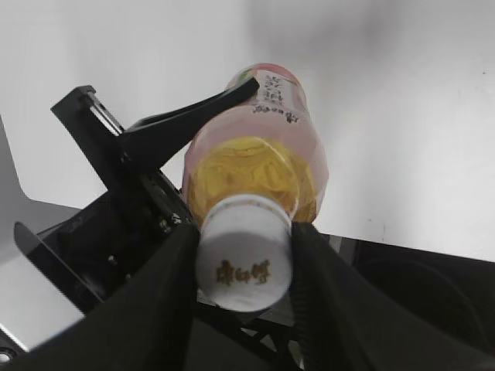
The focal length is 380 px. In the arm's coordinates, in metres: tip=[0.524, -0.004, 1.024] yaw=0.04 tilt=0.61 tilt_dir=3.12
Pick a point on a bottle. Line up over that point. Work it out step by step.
Bottle: pixel (259, 167)
Where the gripper would land: (245, 251)
Offset right in the image ≈ -0.007 m (measured in the arm's xy plane; from this camera angle, the point appears right of the landing spot)
Offset up in the image ≈ 0.022 m
Image right, in the arm's axes = (cos(yaw), sin(yaw)) = (cos(0.04), sin(0.04)) = (0.999, 0.040)
Image up, in the arm's axes = (-sin(yaw), cos(yaw)) = (-0.040, 0.999)
Move = offset right * image right + offset up * image up = -0.007 * (0.999, 0.040) + 0.022 * (-0.040, 0.999) = (-0.008, 0.022) m
Target = tip + move = (0.524, -0.004) + (-0.008, 0.022) = (0.516, 0.018) m
Distance to move = sqrt((-0.008)^2 + 0.022^2) = 0.023 m
Lined up before moving (within 0.02 m)? 0.023 >= 0.02, so no
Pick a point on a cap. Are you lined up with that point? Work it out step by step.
Cap: pixel (244, 259)
Where the gripper would land: (245, 251)
Offset right in the image ≈ 0.008 m
Offset up in the image ≈ 0.009 m (measured in the arm's xy plane; from this camera angle, the point appears below the landing spot)
Image right, in the arm's axes = (cos(yaw), sin(yaw)) = (cos(0.04), sin(0.04)) = (0.999, 0.040)
Image up, in the arm's axes = (-sin(yaw), cos(yaw)) = (-0.040, 0.999)
Move = offset right * image right + offset up * image up = 0.008 * (0.999, 0.040) + 0.009 * (-0.040, 0.999) = (0.008, 0.009) m
Target = tip + move = (0.524, -0.004) + (0.008, 0.009) = (0.532, 0.005) m
Distance to move = sqrt(0.008^2 + 0.009^2) = 0.012 m
Lined up (within 0.02 m)? 0.012 < 0.02, so yes
